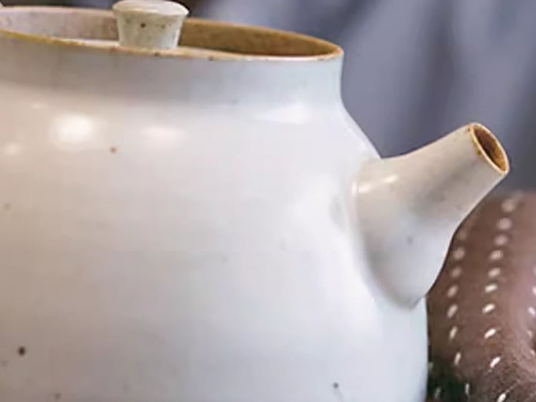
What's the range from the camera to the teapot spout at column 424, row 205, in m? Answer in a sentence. The distance from the camera to the teapot spout at column 424, row 205 comes out to 0.336 metres.
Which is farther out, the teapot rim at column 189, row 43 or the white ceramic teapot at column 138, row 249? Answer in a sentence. Of the teapot rim at column 189, row 43 and the white ceramic teapot at column 138, row 249, the camera is farther from the teapot rim.
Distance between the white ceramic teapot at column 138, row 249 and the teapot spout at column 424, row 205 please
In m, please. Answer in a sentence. Measured point to point, the white ceramic teapot at column 138, row 249 and the teapot spout at column 424, row 205 are 0.053 metres apart.
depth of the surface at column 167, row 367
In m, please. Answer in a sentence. From where the picture was taken, the surface at column 167, row 367 is about 0.319 metres away.
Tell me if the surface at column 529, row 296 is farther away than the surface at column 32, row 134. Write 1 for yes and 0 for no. 1
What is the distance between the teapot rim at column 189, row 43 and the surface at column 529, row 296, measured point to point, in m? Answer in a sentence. The real-world distance between the teapot rim at column 189, row 43 and the surface at column 529, row 296 is approximately 0.092 metres.
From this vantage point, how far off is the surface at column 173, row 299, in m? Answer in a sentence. The camera sees the surface at column 173, row 299 at a depth of 0.319 metres.
